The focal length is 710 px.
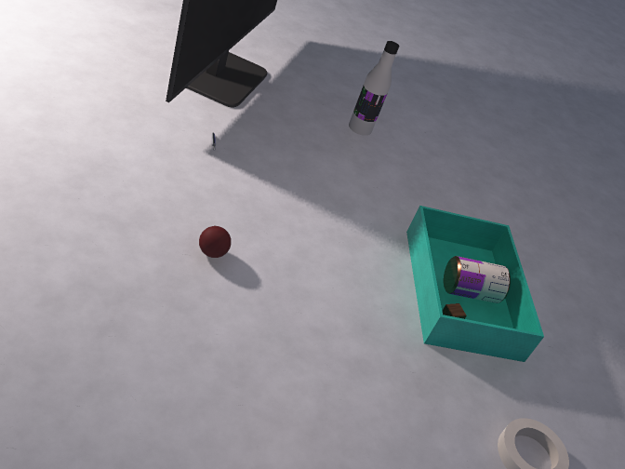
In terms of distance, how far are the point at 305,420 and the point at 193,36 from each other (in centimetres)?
78.9

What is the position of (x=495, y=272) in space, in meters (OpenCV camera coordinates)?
(0.348, 0.072, 1.352)

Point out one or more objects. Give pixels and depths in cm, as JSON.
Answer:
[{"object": "ball", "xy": [215, 241], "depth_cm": 124.0}, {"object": "can", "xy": [476, 279], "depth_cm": 133.8}, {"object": "bottle", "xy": [374, 92], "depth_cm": 164.3}]

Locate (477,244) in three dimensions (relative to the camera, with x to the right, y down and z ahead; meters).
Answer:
(0.351, 0.021, 1.509)

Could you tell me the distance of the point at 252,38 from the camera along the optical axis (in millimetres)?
1920

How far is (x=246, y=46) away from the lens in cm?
187.6

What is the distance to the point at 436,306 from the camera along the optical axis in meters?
1.246

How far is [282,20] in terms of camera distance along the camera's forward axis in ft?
6.734

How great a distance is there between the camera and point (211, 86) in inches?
65.81

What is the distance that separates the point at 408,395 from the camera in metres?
1.172

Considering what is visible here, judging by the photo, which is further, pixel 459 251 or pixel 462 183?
pixel 462 183

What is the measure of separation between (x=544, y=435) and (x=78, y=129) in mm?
1040

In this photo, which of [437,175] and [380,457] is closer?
[380,457]

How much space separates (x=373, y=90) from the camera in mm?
1641

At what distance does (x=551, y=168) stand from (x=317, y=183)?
27.77 inches

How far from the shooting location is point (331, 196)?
1.507 metres

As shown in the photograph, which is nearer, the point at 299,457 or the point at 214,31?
the point at 299,457

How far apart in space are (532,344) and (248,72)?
952 millimetres
